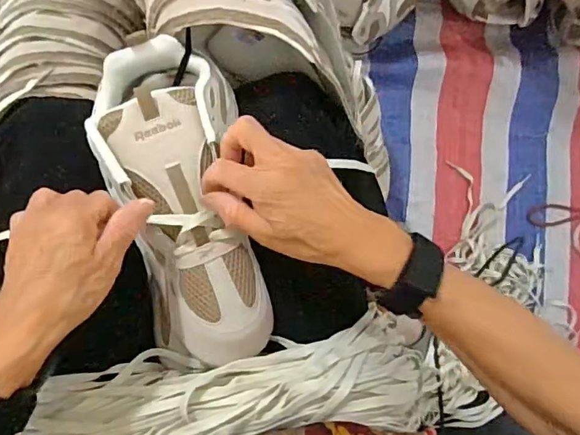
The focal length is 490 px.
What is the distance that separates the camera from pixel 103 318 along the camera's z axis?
69.3 centimetres

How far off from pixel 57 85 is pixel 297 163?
0.27m

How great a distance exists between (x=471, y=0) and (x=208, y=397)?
62.9 cm

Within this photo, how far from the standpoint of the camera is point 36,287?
0.29 meters

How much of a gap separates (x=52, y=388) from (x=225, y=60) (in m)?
0.33

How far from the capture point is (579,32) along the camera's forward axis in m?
0.76

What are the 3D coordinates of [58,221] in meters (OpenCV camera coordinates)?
(-0.147, 0.003, 0.313)

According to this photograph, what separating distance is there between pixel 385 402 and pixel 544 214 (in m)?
0.51

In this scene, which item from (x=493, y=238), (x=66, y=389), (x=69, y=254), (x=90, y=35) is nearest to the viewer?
(x=69, y=254)

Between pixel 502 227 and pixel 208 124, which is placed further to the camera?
pixel 502 227

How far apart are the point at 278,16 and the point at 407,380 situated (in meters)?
0.32

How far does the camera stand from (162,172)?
0.37 meters

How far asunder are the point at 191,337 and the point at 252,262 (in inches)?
2.92

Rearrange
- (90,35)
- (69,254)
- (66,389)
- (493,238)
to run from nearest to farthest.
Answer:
(69,254), (66,389), (90,35), (493,238)

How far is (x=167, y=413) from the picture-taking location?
0.36 meters

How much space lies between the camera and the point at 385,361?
40.0cm

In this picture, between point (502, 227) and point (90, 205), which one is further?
point (502, 227)

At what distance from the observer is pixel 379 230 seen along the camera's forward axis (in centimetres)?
34.2

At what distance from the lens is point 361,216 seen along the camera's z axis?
344mm

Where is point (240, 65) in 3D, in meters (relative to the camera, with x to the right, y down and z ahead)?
(-0.050, -0.152, 0.491)

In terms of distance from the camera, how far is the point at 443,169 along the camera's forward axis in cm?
76.4

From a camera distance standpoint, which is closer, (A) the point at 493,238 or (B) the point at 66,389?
(B) the point at 66,389

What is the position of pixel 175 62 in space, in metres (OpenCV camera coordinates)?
(-0.095, -0.129, 0.412)
